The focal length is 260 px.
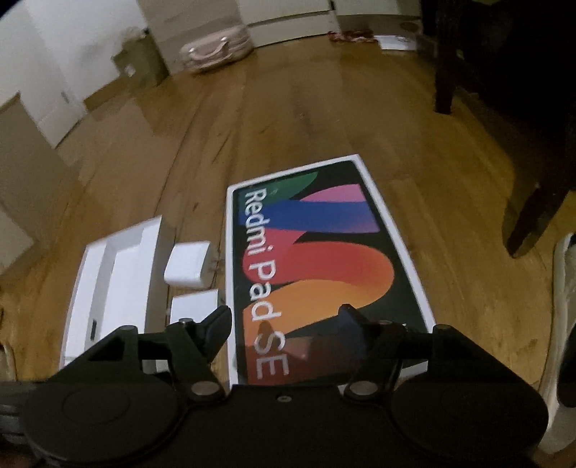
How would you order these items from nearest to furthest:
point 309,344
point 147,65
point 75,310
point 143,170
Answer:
1. point 309,344
2. point 75,310
3. point 143,170
4. point 147,65

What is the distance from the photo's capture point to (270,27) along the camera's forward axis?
872 mm

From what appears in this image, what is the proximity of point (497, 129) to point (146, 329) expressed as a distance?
647mm

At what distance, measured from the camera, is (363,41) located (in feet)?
2.53

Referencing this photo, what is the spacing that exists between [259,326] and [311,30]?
1.23 metres

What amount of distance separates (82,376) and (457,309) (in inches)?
11.06

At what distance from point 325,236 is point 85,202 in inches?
24.13

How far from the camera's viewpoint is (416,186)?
319 millimetres

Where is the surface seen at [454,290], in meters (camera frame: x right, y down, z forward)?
(0.171, 0.042, 0.231)

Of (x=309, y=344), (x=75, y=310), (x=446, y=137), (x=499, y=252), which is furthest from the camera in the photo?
(x=446, y=137)

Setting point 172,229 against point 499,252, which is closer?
point 499,252

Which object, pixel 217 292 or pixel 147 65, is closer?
pixel 217 292

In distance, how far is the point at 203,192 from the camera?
410 millimetres

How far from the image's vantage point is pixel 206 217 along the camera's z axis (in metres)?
0.38

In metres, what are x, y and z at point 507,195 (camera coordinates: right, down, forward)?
(0.310, -0.075, 0.273)

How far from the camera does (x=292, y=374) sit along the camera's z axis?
189 mm

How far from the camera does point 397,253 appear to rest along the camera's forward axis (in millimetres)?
227

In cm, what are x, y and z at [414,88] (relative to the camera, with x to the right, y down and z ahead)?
(29.6, -36.7, 48.2)

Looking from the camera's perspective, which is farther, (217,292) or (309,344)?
(217,292)

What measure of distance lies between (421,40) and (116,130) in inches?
42.35

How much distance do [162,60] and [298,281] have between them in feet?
4.50

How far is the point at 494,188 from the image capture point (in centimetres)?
28.5

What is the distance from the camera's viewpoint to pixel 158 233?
326 mm
